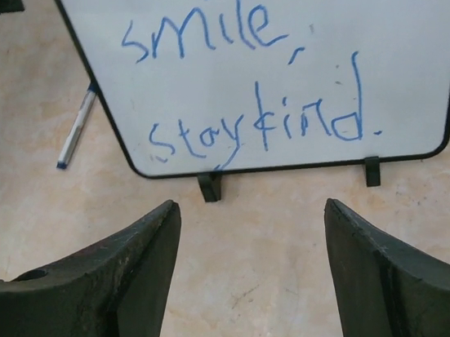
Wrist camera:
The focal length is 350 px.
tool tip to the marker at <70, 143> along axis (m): 0.200
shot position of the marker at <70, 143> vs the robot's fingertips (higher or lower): higher
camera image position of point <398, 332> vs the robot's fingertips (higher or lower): lower
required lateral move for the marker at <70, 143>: left
